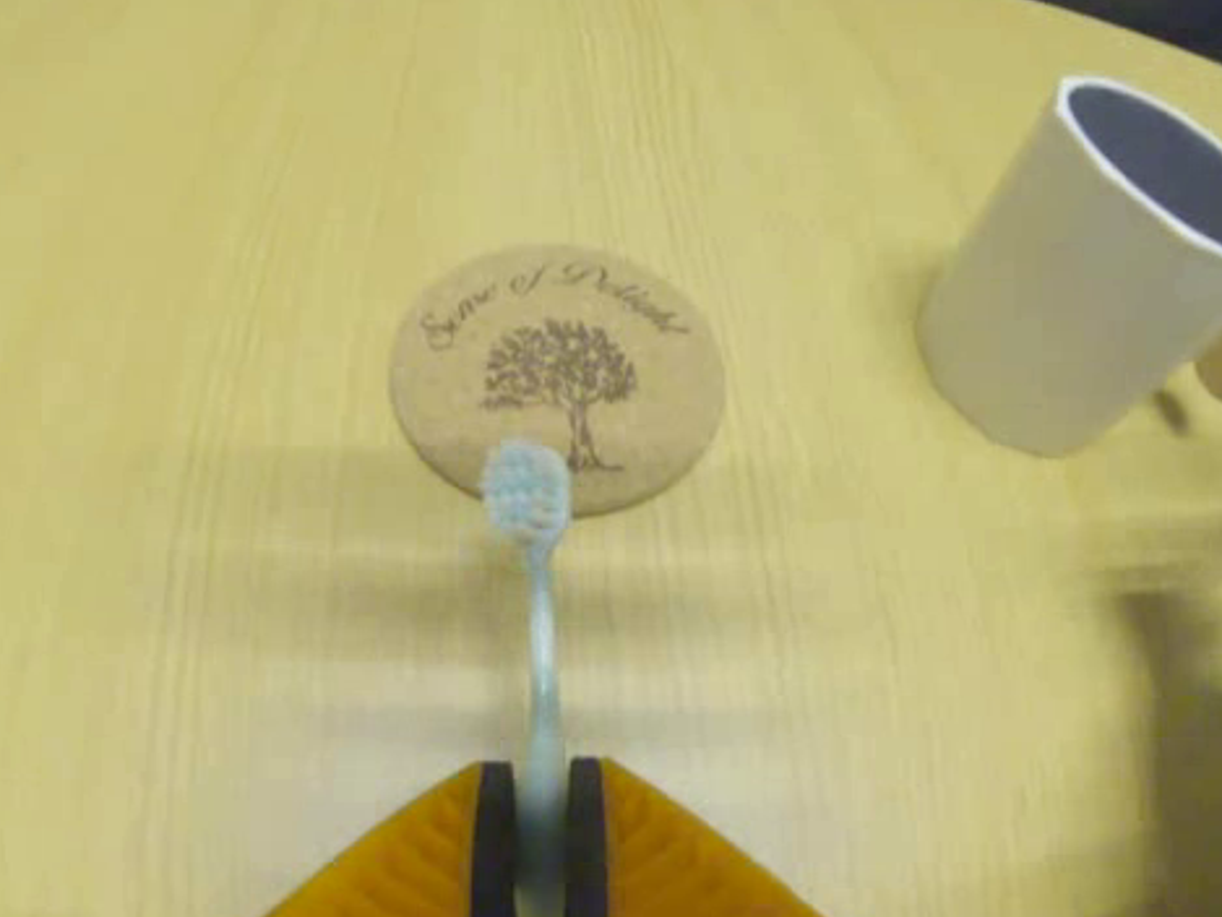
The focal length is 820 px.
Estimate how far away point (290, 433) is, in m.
0.216
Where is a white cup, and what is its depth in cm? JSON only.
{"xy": [1126, 246], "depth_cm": 15.5}
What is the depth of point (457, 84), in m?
0.305
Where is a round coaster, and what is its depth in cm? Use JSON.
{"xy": [548, 350], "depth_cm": 23.2}
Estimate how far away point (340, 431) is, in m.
0.218
